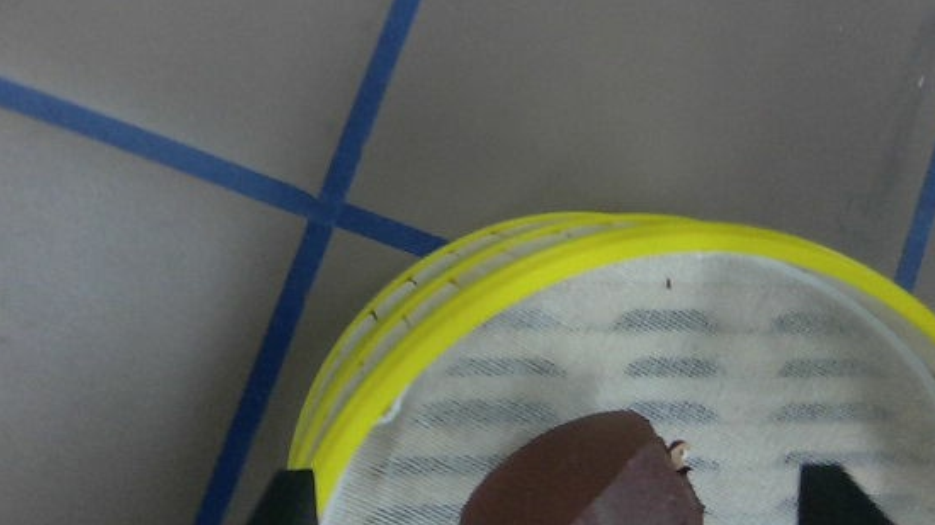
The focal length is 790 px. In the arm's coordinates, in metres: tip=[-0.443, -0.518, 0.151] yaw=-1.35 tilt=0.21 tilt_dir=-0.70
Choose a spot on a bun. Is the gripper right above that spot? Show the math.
Bun: pixel (587, 515)
Spot straight below the gripper: (493, 407)
Error right in the image ≈ 0.018 m
Error up in the image ≈ -0.020 m
Image right, in the arm's axes = (cos(yaw), sin(yaw)) = (cos(-1.35), sin(-1.35)) = (0.219, -0.976)
Image up, in the arm's axes = (-sin(yaw), cos(yaw)) = (0.976, 0.219)
Move = error right · image right + error up · image up = 0.018 · (0.219, -0.976) + (-0.020) · (0.976, 0.219) = (-0.016, -0.022) m
New position = tip + move = (-0.443, -0.518) + (-0.016, -0.022) = (-0.459, -0.540) m
Distance to move = √((-0.016)² + (-0.022)²) = 0.027 m
Lined up (within 0.02 m)? 0.027 ≥ 0.02, so no
